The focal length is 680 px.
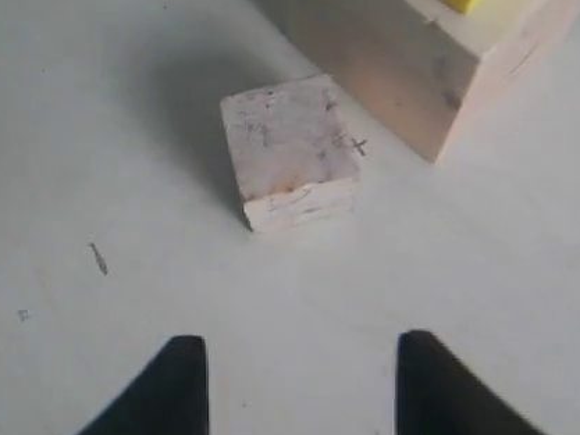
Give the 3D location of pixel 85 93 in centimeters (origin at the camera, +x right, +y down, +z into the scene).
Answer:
(-8.3, -5.0, 27.7)

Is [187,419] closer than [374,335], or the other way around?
[187,419]

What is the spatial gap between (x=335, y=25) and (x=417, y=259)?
89 mm

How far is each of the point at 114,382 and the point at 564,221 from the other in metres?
0.17

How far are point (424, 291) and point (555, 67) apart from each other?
0.11 metres

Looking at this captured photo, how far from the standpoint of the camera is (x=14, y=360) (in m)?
0.25

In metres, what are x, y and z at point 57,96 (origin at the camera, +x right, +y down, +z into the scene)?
(-0.094, -0.049, 0.277)

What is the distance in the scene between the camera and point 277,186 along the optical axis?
0.716 feet

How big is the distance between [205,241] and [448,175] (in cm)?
9.5

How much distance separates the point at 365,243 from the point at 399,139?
44 millimetres

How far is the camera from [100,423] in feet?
0.29

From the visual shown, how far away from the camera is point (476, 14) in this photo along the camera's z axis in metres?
0.19

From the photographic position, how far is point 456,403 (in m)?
0.09

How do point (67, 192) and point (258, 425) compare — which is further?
point (67, 192)

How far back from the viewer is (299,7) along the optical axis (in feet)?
0.81

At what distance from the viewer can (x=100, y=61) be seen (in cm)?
28.1

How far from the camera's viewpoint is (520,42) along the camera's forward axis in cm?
20.8

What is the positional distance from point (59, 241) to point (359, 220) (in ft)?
0.37

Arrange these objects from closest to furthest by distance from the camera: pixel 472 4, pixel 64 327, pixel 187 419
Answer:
1. pixel 187 419
2. pixel 472 4
3. pixel 64 327

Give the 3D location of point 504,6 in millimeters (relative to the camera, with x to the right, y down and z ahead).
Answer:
(59, -59, 188)

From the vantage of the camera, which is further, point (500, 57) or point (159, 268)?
point (159, 268)

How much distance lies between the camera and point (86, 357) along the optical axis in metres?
0.24

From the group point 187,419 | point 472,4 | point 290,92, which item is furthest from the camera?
point 290,92
